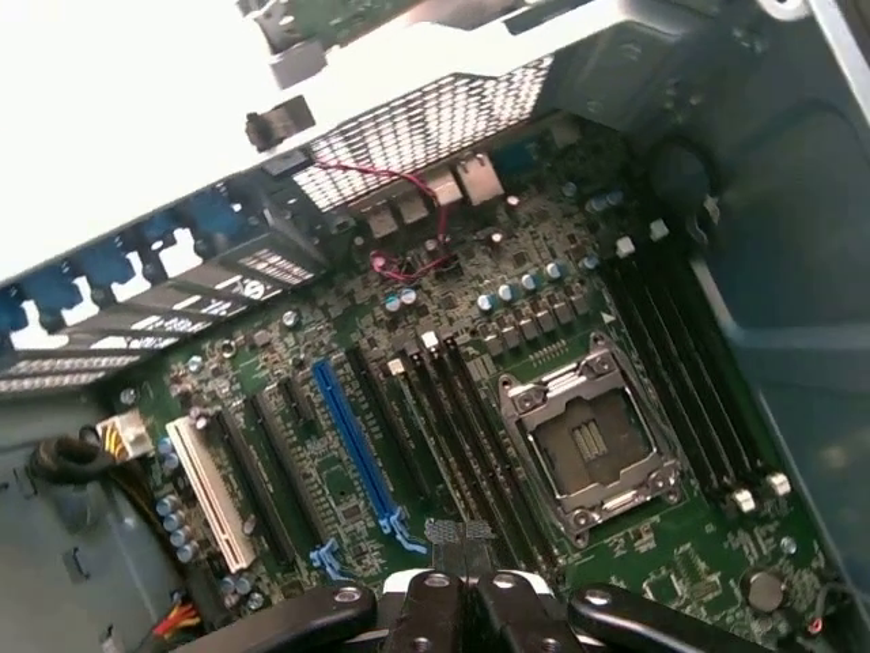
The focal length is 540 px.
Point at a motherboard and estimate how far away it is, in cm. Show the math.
Location: (533, 407)
Edge pixels: (217, 586), (727, 349)
Apparent size = √((727 - 217)² + (586 - 349)²) = 562 px
True size ≈ 30.7 cm
Depth = focal length · true size / apparent size = 540 · 30.7 / 562 = 29.5 cm
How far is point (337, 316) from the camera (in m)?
0.297
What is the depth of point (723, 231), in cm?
25.8
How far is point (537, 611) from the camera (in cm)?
8.6
